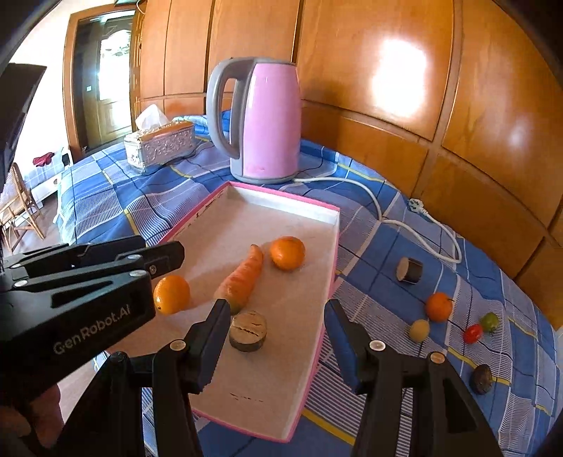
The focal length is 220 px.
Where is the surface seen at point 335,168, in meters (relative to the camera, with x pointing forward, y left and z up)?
(0.480, -0.139, 0.182)

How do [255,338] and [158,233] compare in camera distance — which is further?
[158,233]

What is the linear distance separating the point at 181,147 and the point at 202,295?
0.43 metres

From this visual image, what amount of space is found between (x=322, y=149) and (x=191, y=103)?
0.61 metres

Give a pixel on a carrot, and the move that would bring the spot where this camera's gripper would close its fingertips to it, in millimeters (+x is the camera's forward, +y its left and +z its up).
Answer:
[243, 278], offset (68, 32, 6)

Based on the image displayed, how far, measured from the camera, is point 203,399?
131mm

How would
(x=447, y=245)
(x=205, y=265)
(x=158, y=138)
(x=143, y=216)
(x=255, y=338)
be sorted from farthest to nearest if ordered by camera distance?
(x=158, y=138), (x=447, y=245), (x=143, y=216), (x=205, y=265), (x=255, y=338)

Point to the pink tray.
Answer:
[330,225]

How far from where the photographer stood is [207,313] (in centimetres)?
19.1

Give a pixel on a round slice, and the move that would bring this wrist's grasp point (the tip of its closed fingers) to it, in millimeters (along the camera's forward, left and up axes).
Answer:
(248,330), offset (31, 23, -31)

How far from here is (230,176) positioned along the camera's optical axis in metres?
0.41

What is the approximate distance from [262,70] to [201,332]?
36.3 cm

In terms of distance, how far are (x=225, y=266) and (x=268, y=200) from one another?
0.452 ft

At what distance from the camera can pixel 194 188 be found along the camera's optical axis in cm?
36.1

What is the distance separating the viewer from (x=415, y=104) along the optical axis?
0.31 m

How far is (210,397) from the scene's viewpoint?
0.437ft

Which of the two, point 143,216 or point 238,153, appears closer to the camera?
point 143,216

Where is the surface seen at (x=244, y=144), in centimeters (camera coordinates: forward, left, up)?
(34.6, 5.7, 17.6)

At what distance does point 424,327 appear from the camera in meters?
0.18

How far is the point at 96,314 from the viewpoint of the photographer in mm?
45
